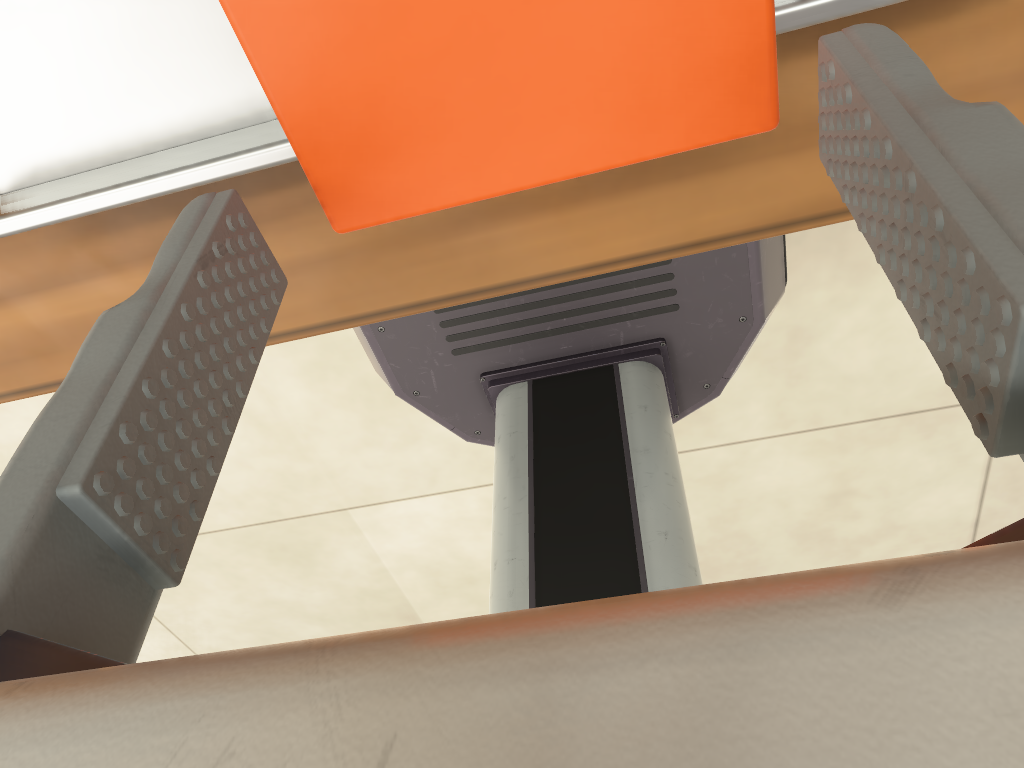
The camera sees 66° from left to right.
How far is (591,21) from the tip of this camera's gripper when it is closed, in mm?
27

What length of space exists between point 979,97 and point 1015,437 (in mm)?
167

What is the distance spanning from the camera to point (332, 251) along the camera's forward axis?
24.7cm

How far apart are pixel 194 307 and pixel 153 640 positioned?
2.088 meters

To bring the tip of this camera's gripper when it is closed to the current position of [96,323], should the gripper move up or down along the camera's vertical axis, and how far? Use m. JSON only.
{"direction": "down", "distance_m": 0.029}

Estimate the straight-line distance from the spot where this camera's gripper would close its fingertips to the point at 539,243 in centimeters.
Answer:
10.3

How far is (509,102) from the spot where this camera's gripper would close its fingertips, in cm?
1.4

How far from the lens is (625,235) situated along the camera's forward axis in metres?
0.242

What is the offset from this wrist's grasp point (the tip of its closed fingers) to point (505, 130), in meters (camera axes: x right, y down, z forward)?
(-0.003, -0.009, 0.006)

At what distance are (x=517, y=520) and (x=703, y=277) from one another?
1.096 feet

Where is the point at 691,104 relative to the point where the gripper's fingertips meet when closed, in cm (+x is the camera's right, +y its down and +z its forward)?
(3.1, -1.3, 0.2)

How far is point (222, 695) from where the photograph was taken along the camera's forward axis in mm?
52

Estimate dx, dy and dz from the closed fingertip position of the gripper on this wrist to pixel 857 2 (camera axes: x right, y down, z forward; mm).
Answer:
(69, -41, 22)

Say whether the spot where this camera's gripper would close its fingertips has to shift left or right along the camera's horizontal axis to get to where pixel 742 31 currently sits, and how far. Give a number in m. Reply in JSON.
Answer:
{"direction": "right", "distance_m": 0.037}

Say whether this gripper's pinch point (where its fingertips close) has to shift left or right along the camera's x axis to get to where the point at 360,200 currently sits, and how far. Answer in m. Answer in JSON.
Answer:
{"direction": "left", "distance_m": 0.032}

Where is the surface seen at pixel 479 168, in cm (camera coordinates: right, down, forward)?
(-0.6, -4.1, 15.3)

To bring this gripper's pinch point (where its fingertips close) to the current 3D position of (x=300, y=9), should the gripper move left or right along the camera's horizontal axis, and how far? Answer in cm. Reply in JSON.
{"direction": "left", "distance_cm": 3.7}

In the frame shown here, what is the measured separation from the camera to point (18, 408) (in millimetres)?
1382

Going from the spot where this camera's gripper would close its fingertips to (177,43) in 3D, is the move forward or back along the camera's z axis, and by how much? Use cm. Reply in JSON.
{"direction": "forward", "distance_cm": 4.5}

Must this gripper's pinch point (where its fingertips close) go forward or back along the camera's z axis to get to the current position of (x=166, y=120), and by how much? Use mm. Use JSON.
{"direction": "forward", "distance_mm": 58}
